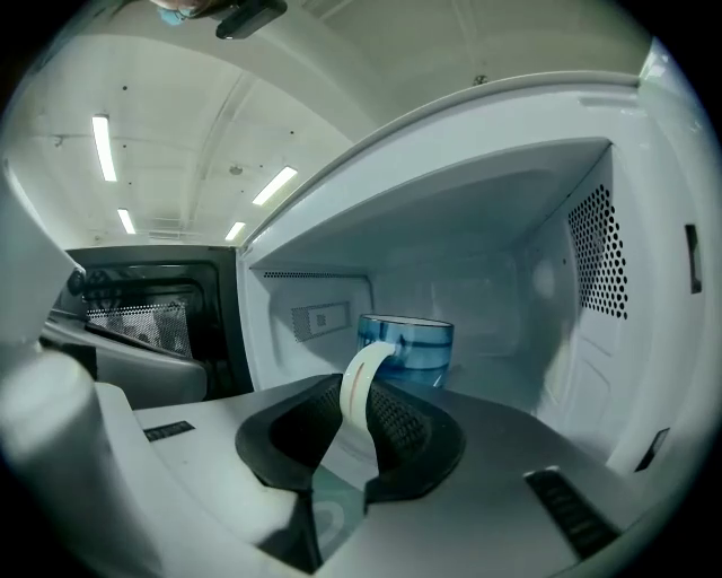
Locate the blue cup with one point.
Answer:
[407,343]

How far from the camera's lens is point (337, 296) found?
319mm

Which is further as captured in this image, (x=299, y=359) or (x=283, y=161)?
(x=283, y=161)

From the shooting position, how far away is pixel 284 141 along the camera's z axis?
2.184 metres

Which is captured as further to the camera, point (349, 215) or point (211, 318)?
point (211, 318)

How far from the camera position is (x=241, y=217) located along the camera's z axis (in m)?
4.162

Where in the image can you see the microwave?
(496,203)

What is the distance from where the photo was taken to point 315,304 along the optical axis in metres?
0.276

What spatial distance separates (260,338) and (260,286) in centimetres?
6.2

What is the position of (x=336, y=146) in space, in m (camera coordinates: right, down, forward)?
(-0.383, -2.608, 2.510)

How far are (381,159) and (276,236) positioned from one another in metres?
0.099

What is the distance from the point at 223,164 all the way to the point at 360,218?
13.227 feet

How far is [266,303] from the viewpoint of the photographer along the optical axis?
190mm

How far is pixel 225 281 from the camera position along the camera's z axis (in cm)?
16.4

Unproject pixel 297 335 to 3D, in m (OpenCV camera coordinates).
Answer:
(-0.090, 0.066, 0.239)

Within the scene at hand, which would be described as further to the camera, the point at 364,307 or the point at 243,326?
the point at 364,307

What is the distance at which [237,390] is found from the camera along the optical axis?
0.164 meters

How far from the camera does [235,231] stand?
142.85 inches

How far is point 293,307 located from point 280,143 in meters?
3.430
